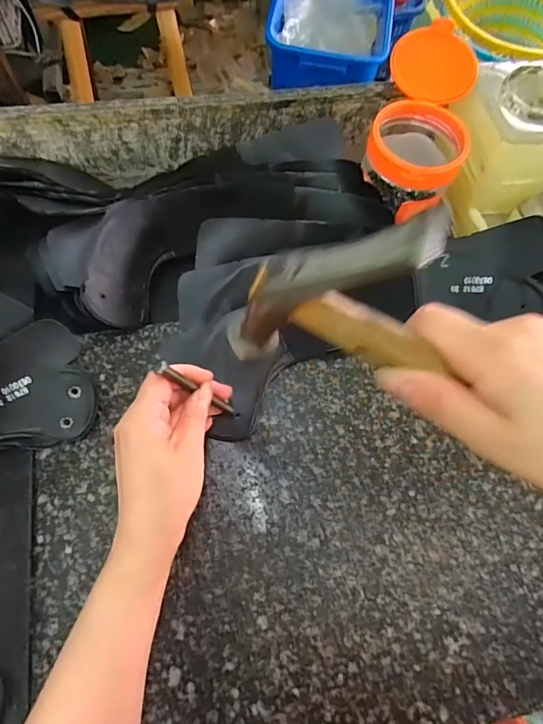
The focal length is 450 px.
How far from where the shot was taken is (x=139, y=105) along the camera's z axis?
0.418 m

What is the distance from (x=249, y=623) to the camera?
325 mm

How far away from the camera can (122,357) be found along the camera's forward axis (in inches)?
15.71

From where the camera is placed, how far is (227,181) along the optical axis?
426mm

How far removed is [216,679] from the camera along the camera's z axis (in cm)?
31.1

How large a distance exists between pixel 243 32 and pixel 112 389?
1.969 metres

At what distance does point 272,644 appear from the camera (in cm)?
32.1

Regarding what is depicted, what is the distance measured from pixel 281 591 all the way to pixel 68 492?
18.0cm

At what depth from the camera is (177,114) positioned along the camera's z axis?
0.428 m

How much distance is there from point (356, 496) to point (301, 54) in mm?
1138

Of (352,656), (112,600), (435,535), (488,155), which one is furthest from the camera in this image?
(488,155)

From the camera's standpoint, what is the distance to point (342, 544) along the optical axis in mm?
349

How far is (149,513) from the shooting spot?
0.283 metres

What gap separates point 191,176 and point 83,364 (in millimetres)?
202

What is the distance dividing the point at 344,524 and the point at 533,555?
0.151 metres

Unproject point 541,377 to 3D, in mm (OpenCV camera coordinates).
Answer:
(112, 7, 187)

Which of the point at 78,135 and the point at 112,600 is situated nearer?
the point at 112,600

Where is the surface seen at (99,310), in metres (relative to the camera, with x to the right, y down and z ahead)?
(-0.148, -0.044, 0.387)

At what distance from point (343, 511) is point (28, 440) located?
0.844ft

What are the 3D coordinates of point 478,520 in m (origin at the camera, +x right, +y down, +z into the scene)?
(0.167, 0.128, 0.362)

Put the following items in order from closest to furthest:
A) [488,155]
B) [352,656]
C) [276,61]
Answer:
[352,656] < [488,155] < [276,61]

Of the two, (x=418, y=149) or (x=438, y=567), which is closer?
(x=438, y=567)

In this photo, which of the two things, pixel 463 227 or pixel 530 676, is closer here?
pixel 530 676
